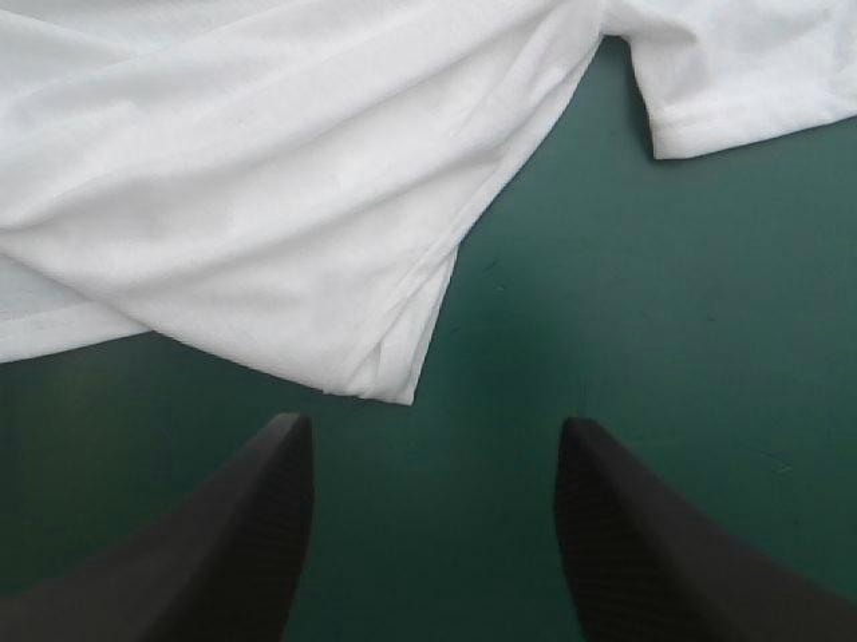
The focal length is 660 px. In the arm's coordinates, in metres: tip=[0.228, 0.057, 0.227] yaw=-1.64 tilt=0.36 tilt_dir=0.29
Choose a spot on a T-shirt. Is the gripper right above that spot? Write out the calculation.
T-shirt: pixel (269, 228)
Where the gripper would land: (476, 362)
Error right in the image ~ -0.079 m
Error up in the image ~ 0.052 m
Image right, in the arm's axes = (cos(yaw), sin(yaw)) = (cos(-1.64), sin(-1.64)) = (-0.069, -0.998)
Image up, in the arm's axes = (-sin(yaw), cos(yaw)) = (0.998, -0.069)
Move = error right * image right + error up * image up = -0.079 * (-0.069, -0.998) + 0.052 * (0.998, -0.069) = (0.057, 0.075) m
New position = tip + move = (0.228, 0.057) + (0.057, 0.075) = (0.285, 0.132) m
Distance to move = sqrt(0.057**2 + 0.075**2) = 0.094 m
Lined up (within 0.02 m)? 0.094 >= 0.02, so no
